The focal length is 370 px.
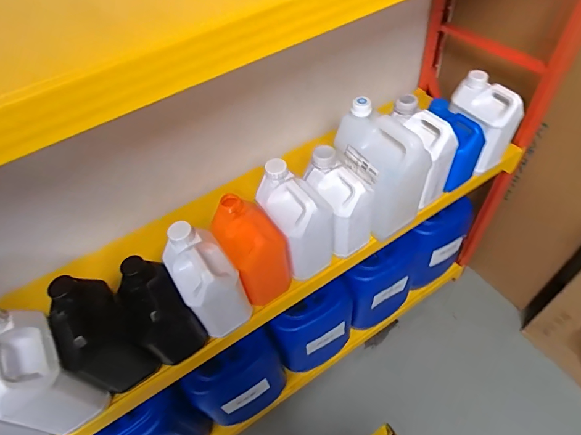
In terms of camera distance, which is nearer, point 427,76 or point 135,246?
point 135,246

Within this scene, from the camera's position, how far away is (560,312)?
126.9 centimetres

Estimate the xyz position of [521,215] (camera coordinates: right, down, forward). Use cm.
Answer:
(84.0, -0.8, 134.3)

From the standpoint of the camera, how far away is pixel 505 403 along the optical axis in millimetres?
1456

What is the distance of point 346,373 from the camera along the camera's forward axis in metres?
1.48

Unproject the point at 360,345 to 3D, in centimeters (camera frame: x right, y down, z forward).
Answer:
(27.9, 50.9, 149.1)

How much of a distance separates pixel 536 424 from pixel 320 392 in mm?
811

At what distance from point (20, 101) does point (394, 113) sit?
2.337 ft

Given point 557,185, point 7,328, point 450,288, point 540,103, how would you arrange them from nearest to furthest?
point 7,328 → point 540,103 → point 557,185 → point 450,288

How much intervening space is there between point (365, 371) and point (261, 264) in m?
1.03

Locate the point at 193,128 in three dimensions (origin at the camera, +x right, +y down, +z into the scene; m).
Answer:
(-0.244, -0.226, 0.947)

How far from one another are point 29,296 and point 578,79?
4.784 ft

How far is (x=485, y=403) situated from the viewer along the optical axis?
148.0 cm

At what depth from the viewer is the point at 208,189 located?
3.662ft

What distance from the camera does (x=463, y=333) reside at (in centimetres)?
155.5

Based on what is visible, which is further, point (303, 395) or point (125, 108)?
point (303, 395)

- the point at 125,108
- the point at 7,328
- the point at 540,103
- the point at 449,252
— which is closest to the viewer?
the point at 125,108

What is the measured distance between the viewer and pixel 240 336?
831 mm

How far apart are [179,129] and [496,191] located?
1.01 meters

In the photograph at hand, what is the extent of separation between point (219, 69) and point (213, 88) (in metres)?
0.54

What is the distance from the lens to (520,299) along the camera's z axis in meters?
1.54

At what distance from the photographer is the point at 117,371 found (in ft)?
2.19

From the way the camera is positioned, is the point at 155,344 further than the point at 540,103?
No
